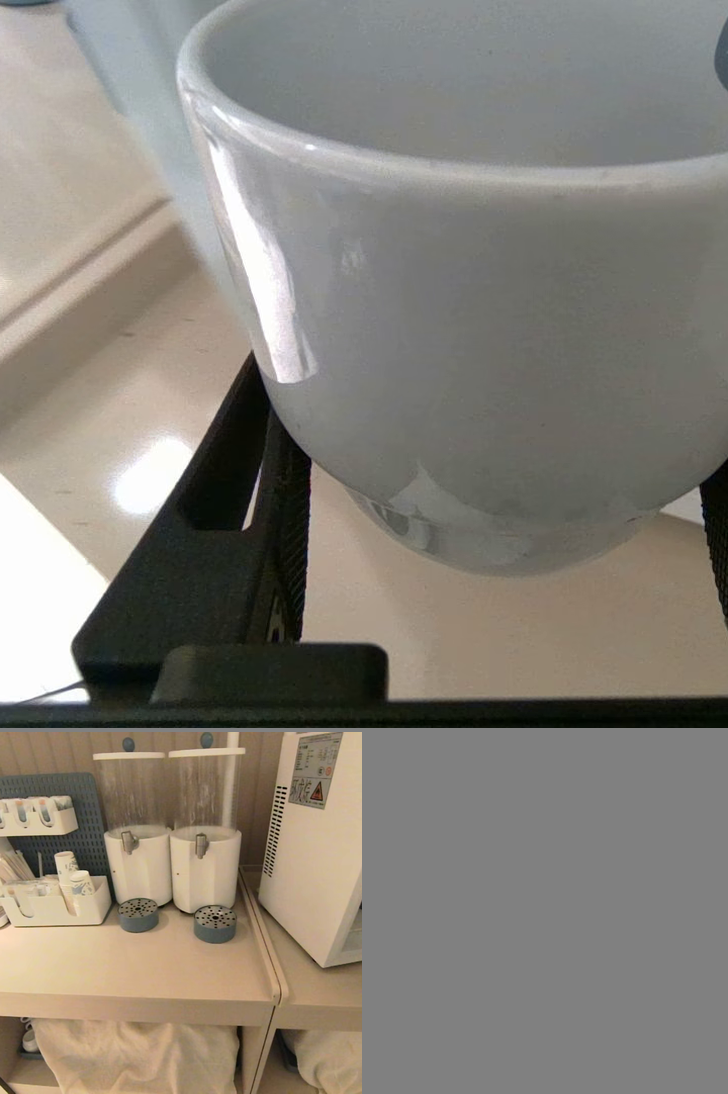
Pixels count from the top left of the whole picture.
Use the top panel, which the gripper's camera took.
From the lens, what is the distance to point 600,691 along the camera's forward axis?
19.7 cm

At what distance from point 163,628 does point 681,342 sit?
5.7 centimetres

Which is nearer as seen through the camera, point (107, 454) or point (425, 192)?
point (425, 192)

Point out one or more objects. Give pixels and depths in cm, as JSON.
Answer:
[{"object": "cup", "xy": [521, 251], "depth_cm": 5.0}]

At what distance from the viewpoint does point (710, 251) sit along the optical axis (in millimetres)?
50

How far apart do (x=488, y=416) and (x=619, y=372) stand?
0.044 ft

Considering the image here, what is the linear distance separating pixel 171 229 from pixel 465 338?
29.9 cm

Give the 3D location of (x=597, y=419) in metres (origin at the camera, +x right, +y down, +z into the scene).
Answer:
(0.023, 0.005, 0.062)

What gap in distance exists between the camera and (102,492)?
287 millimetres

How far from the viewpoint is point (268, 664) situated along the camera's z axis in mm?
59

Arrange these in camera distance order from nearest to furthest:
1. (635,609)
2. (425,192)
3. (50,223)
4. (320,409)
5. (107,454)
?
(425,192), (320,409), (635,609), (107,454), (50,223)

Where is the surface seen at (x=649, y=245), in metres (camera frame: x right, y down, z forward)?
(0.022, -0.009, 0.049)

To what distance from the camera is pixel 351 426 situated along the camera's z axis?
0.243 feet

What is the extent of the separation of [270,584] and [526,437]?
1.34 inches

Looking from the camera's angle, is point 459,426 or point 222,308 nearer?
point 459,426

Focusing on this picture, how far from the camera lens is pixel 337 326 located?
0.214 feet

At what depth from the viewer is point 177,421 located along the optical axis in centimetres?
30.0

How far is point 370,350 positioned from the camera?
0.064 meters
